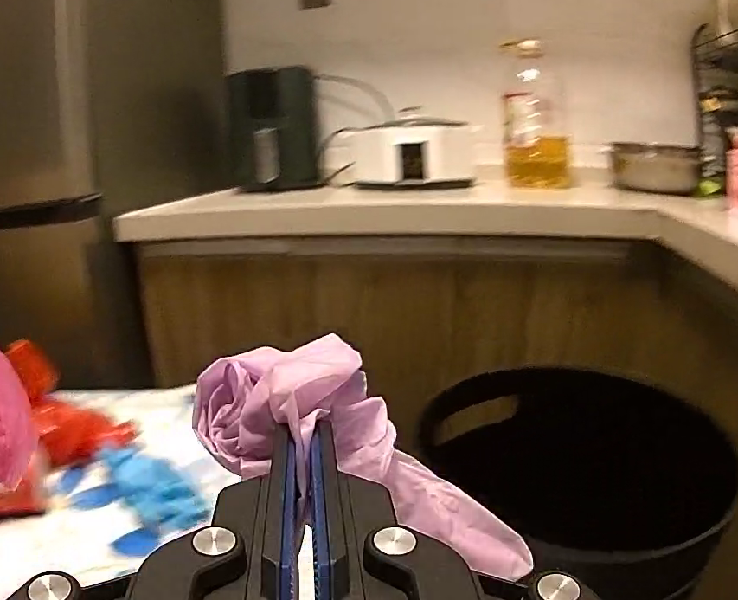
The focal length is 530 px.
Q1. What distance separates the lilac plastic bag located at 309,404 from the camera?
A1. ~12.3 cm

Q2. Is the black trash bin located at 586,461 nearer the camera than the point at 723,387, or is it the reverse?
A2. the black trash bin located at 586,461

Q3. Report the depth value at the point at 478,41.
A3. ~122.9 cm

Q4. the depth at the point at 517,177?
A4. ~111.5 cm

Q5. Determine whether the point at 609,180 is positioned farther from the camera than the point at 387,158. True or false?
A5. true

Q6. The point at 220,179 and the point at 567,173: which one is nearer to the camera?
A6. the point at 567,173

